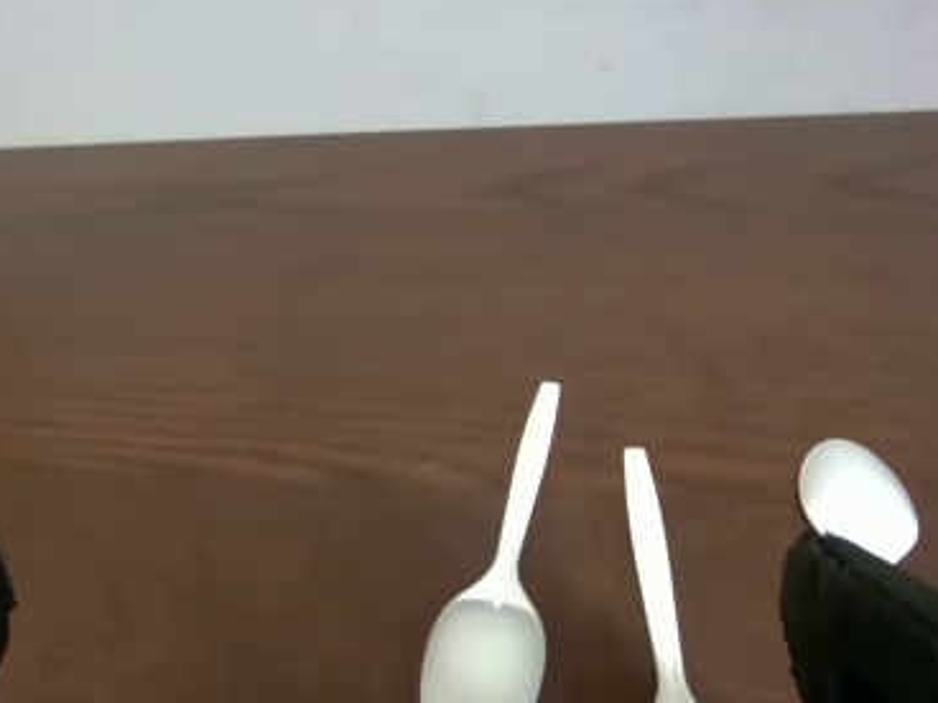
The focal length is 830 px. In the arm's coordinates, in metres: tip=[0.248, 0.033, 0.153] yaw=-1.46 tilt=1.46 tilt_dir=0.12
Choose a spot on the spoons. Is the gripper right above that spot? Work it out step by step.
Spoons: at (488, 643)
Going straight down, the gripper lands: below the picture
Gap right in the picture ≈ 0.018 m
Gap up in the picture ≈ 0.098 m
Picture right, in the arm's axes = (cos(yaw), sin(yaw)) = (cos(-1.46), sin(-1.46)) = (0.111, -0.994)
Picture up, in the arm's axes = (-sin(yaw), cos(yaw)) = (0.994, 0.111)
Move = gap right × picture right + gap up × picture up = 0.018 × (0.111, -0.994) + 0.098 × (0.994, 0.111) = (0.099, -0.007) m
Goal = tip + move = (0.248, 0.033) + (0.099, -0.007) = (0.347, 0.026) m
Distance to move = √(0.099² + (-0.007)²) = 0.099 m
Lined up (within 0.02 m)? 0.099 ≥ 0.02, so no
